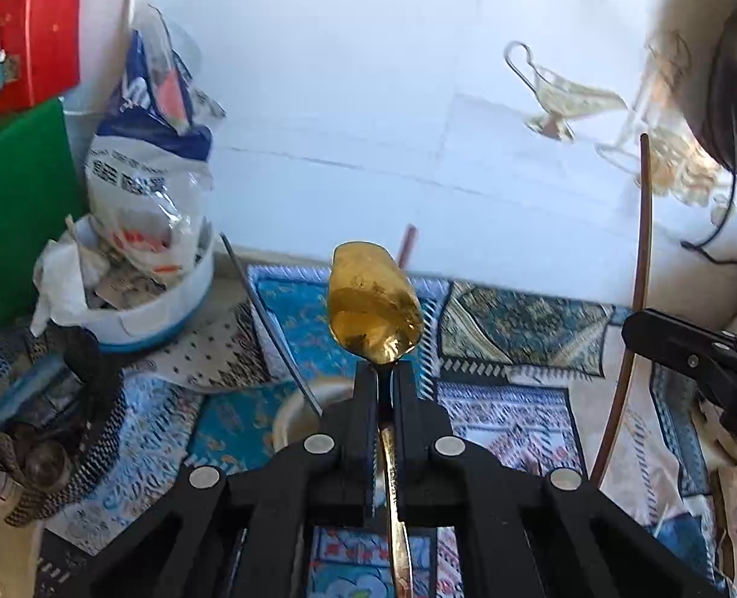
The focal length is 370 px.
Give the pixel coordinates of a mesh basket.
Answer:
[48, 422]

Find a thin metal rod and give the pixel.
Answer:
(263, 314)

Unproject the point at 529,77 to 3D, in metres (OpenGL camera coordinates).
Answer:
(0.138, 0.192, -0.258)

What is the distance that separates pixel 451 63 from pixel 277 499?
0.321 meters

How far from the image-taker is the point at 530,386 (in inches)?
15.43

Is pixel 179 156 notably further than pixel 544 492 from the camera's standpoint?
Yes

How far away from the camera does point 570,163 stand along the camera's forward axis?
12.10 inches

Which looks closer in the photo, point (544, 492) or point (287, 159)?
point (544, 492)

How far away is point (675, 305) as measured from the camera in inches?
16.07

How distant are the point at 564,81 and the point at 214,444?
452 millimetres

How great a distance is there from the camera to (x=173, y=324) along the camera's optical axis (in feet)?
1.022

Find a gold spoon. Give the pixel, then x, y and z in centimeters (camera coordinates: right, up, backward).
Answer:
[375, 304], at (0.2, -0.2, -12.3)

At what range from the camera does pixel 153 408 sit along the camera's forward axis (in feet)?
1.010

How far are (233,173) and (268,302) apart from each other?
151 mm

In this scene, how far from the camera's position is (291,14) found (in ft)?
0.796

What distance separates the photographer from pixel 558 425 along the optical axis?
360 mm

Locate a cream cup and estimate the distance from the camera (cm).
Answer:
(296, 416), 24.4 cm

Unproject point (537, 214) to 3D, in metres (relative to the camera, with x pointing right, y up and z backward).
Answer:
(0.175, 0.087, -0.351)

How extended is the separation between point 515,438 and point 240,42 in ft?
1.531

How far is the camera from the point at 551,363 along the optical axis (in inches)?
16.60

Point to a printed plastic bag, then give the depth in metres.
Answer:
(151,180), 0.248 metres

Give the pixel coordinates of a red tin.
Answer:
(39, 29)

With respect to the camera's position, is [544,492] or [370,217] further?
[370,217]
